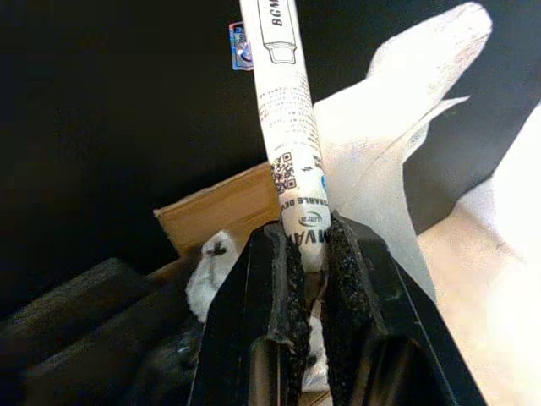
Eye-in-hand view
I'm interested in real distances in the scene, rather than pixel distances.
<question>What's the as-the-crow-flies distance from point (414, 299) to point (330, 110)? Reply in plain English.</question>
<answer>In the real scene, point (414, 299) and point (330, 110) are separated by 8.0 cm, point to point.</answer>
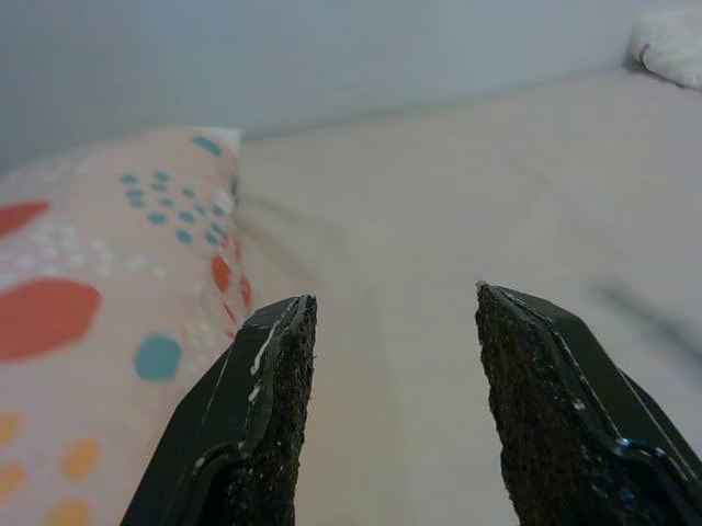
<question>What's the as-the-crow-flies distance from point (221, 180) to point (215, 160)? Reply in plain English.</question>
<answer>In the real scene, point (221, 180) and point (215, 160) are separated by 4.1 cm, point to point.</answer>
